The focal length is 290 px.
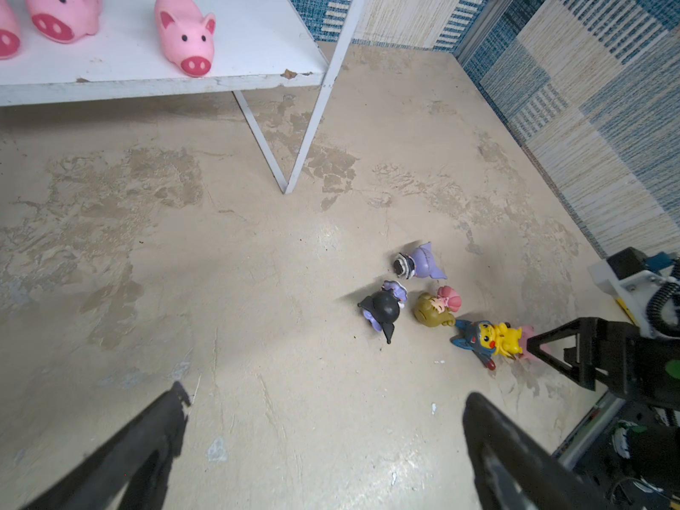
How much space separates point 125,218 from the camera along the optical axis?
0.924 feet

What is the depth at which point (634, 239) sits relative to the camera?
592mm

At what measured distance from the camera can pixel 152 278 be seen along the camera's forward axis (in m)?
0.270

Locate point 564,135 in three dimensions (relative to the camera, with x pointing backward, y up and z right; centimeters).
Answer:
(-64.2, 24.4, 48.5)

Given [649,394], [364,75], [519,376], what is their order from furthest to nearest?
1. [364,75]
2. [519,376]
3. [649,394]

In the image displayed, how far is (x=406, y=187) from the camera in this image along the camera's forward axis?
0.463 m

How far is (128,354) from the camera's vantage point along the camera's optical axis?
0.789 ft

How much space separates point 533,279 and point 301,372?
1.360 feet

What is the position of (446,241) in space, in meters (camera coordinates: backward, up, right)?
(-0.447, 0.021, 0.160)

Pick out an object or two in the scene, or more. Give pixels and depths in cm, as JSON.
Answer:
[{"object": "blond doll", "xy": [434, 307], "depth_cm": 34.6}]

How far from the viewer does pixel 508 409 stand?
368 mm

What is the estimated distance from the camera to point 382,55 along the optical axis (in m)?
0.608

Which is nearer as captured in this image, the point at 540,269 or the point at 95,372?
the point at 95,372

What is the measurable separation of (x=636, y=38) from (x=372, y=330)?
0.681 metres

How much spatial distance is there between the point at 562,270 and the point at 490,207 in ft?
0.532

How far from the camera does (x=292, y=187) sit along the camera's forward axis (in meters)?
0.357

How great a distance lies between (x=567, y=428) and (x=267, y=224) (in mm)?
452

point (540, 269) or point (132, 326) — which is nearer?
point (132, 326)
